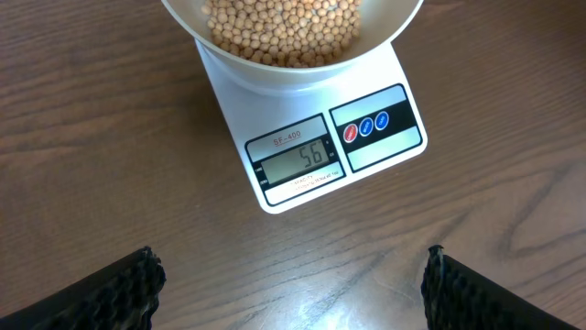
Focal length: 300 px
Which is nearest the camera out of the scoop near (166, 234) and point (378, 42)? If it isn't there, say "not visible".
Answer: not visible
Find the scale and give the pixel. If it isn't there, say "not visible".
Answer: (394, 78)
